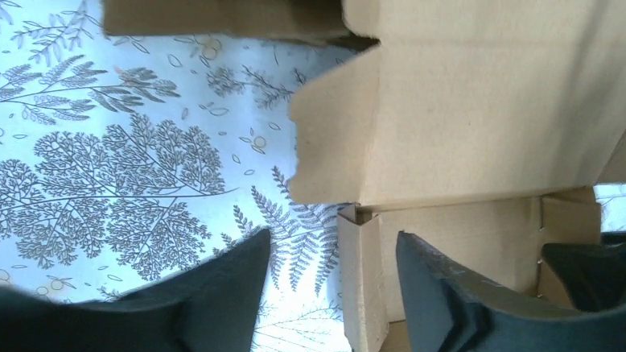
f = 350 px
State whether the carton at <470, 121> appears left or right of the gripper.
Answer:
right
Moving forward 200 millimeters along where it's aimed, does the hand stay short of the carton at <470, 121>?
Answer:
no
